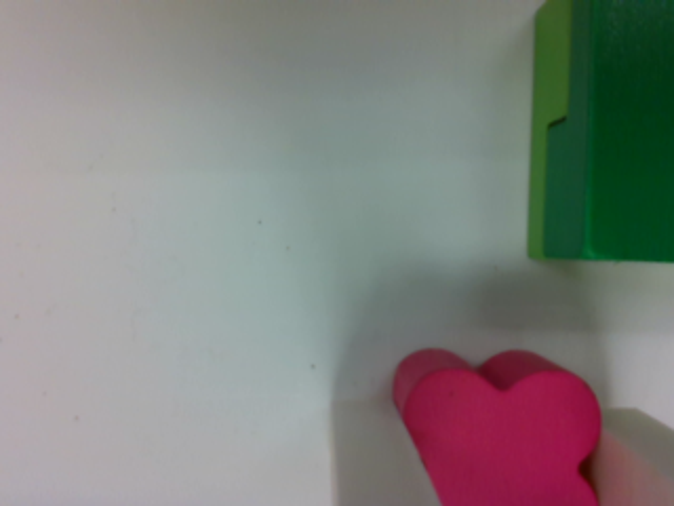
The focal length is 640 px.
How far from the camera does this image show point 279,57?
0.15 meters

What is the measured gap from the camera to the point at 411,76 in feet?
0.50

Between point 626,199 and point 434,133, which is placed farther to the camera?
point 434,133

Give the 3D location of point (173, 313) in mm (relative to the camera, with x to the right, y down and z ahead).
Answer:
(-38, 14, 151)

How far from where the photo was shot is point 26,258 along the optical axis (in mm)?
148

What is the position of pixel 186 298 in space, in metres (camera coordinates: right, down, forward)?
(-0.036, 0.011, 0.151)

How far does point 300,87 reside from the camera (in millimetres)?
152

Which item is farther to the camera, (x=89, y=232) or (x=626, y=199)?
(x=89, y=232)

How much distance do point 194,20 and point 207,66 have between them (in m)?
0.01

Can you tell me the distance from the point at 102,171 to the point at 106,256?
0.063 ft

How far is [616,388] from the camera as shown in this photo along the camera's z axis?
160 mm

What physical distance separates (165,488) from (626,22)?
141mm

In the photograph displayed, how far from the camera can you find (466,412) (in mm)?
128

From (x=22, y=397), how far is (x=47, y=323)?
1.8 centimetres

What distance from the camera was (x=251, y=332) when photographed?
0.15m

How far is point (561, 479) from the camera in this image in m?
0.13

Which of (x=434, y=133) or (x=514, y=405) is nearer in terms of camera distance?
(x=514, y=405)

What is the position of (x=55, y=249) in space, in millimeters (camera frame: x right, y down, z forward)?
(-65, 0, 149)

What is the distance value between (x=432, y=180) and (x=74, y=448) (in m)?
0.10

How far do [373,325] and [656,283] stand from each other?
2.76 inches

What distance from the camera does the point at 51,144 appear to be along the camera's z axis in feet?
0.48
